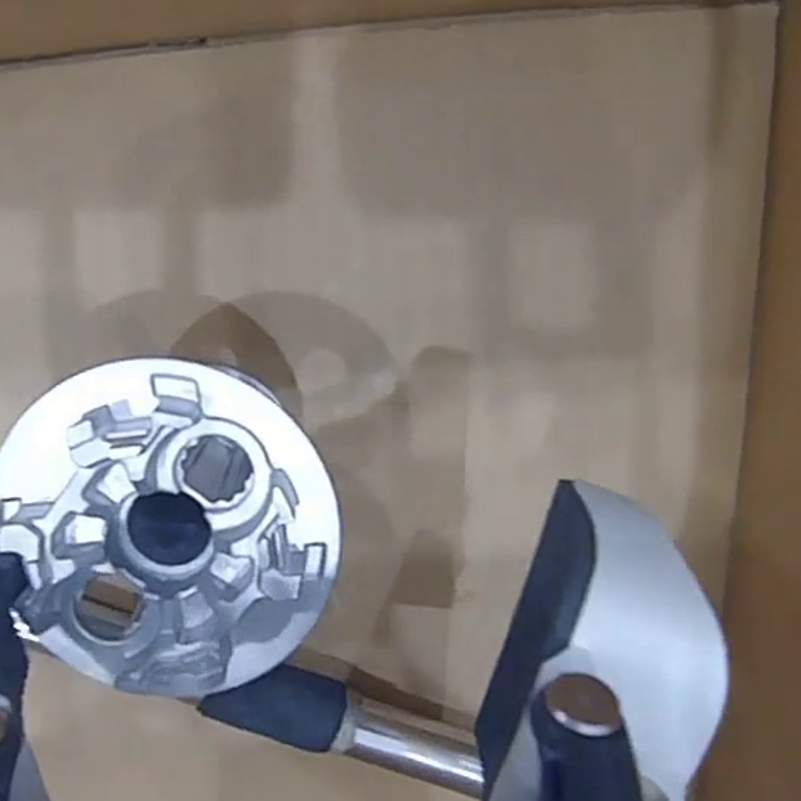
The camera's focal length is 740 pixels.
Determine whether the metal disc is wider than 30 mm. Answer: Yes
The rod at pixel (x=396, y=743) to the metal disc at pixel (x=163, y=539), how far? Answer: Roughly 91 mm.
